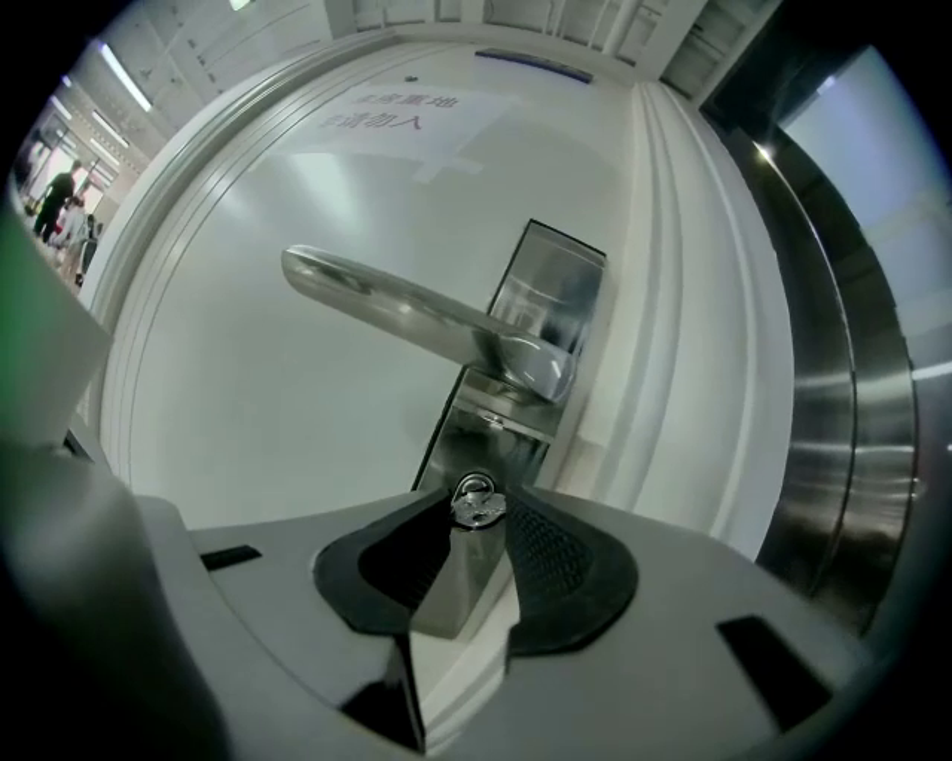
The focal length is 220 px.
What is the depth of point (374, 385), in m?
0.140
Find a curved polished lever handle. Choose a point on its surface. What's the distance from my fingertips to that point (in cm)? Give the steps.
Where the fingertips would meet: at (465, 485), depth ≈ 10.7 cm
Curved polished lever handle: at (411, 312), depth ≈ 7.8 cm
Ahead = object depth - fingertip depth = 7.8 - 10.7 = -2.9 cm
Right of the fingertips ≈ -1.8 cm
Down from the fingertips ≈ -7.8 cm
Distance = sqrt(ahead^2 + right^2 + down^2) = sqrt((-2.9)^2 + (-1.8)^2 + (-7.8)^2) = 8.5 cm
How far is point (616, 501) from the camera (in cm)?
10.6
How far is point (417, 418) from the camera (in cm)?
13.9
